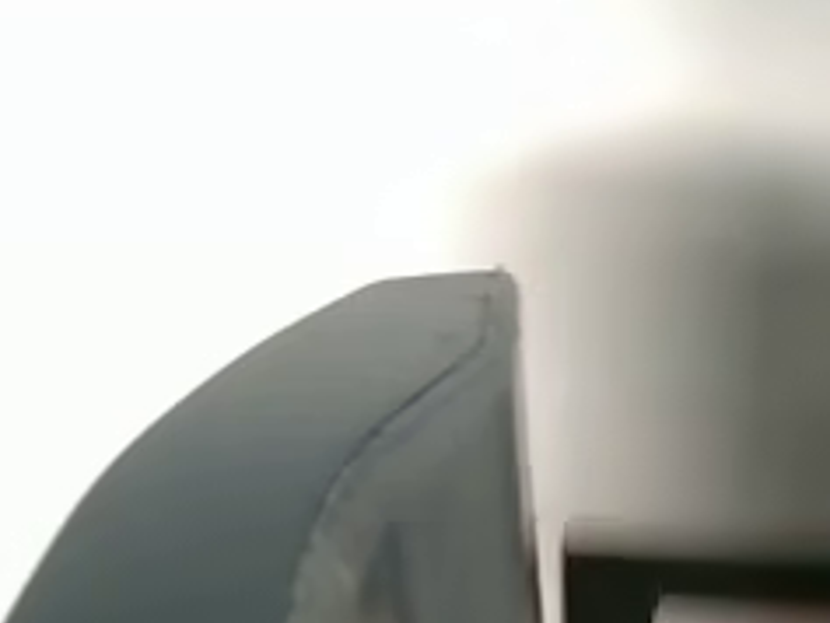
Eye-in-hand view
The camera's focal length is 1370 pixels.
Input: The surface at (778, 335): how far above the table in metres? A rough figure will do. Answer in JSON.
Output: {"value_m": 0.00}
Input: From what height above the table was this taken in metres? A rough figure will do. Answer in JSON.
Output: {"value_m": 0.22}
